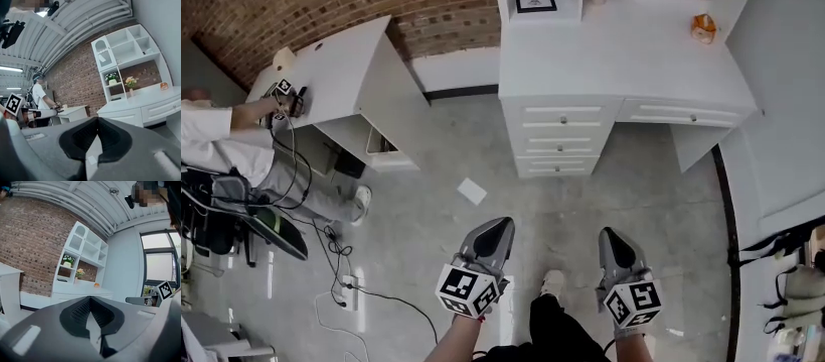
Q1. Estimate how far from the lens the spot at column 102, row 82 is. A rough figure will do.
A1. 90 centimeters

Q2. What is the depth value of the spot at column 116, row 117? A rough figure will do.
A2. 47 centimeters

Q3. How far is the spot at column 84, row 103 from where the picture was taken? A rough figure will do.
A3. 148 centimeters

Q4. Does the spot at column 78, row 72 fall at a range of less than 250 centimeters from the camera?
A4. Yes

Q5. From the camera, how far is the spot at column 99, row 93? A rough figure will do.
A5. 126 centimeters

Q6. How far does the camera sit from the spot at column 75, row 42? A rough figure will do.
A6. 145 centimeters

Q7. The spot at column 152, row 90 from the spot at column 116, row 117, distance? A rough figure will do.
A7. 81 centimeters

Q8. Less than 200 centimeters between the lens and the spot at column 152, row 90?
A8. Yes

